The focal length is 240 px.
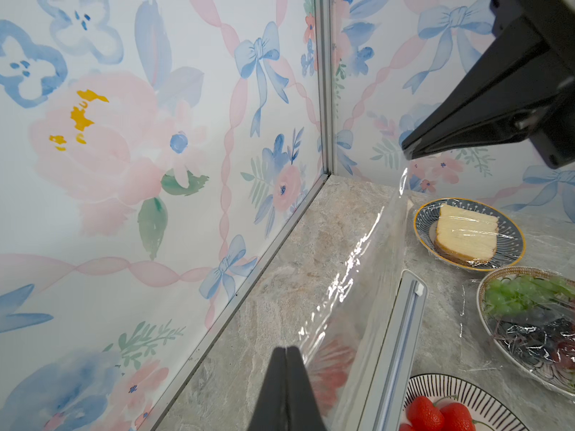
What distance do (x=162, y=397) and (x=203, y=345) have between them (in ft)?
0.326

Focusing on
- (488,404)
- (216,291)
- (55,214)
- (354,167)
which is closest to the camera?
(55,214)

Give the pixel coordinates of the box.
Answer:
(406, 336)

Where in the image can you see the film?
(357, 268)

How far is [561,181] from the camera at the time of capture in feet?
1.861

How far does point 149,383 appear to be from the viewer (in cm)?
41.1

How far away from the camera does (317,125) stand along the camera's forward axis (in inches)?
29.66

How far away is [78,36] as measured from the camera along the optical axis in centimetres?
25.0

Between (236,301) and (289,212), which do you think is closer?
(236,301)

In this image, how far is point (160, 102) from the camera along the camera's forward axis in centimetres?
33.4

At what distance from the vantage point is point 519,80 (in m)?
0.130

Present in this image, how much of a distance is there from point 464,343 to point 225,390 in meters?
0.422

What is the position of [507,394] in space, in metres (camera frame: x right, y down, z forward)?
(0.332, 0.252, 0.361)

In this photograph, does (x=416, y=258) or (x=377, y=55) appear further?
(x=377, y=55)

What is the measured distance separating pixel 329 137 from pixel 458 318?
1.874 ft

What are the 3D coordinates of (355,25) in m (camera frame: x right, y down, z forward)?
(0.168, -0.435, 0.598)

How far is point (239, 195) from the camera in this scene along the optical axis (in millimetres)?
512

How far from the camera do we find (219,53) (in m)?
0.398

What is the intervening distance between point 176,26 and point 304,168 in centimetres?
47.4
